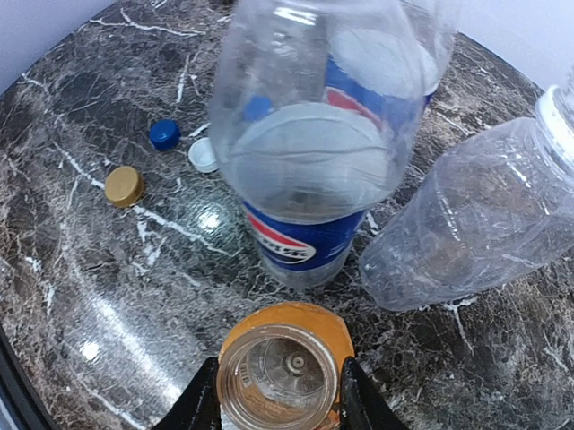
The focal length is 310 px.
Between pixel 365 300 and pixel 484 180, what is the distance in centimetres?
16.6

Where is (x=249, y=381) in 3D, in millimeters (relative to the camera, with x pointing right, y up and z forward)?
(-10, -60, 100)

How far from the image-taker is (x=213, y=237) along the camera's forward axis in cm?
25.3

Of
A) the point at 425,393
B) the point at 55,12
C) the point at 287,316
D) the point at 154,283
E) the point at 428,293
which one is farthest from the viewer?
the point at 55,12

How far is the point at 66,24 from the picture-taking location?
421mm

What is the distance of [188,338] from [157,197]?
0.129 m

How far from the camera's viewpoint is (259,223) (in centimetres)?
12.3

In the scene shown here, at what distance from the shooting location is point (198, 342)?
0.723ft

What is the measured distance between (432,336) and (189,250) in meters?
0.212

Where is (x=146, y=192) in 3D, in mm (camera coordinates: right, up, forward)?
(-125, 22, 272)

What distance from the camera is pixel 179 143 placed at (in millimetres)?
291

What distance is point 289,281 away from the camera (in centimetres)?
21.0

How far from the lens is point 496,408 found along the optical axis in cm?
18.2

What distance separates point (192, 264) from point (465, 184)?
0.694ft

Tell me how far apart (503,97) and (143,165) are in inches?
17.26

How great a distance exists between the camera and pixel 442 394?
194mm

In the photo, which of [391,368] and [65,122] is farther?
[65,122]

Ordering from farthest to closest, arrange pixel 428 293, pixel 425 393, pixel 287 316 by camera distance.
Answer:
pixel 425 393 > pixel 428 293 > pixel 287 316

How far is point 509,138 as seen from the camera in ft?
0.237

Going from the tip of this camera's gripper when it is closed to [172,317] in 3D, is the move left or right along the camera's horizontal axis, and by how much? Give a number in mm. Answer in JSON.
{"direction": "left", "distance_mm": 86}

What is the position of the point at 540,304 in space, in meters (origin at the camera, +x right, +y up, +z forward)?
(0.250, -0.084, 0.211)

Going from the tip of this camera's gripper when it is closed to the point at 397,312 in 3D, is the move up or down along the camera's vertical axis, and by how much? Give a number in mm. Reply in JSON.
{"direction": "down", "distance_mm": 24}

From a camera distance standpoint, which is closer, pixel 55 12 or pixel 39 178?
pixel 39 178

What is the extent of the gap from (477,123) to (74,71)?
1.807 ft

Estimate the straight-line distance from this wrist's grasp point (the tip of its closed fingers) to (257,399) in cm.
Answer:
1.7

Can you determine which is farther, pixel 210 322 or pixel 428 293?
pixel 210 322

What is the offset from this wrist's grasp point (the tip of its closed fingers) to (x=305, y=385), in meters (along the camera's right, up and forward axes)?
(0.009, -0.010, 0.006)
